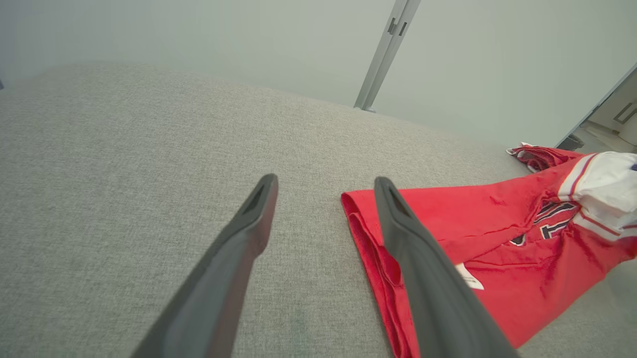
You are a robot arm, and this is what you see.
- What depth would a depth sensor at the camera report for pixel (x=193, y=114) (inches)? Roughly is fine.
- 11 in
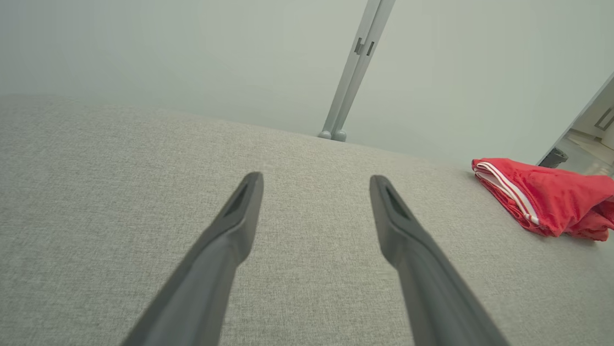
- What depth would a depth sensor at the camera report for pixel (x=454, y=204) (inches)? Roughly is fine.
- 15 in
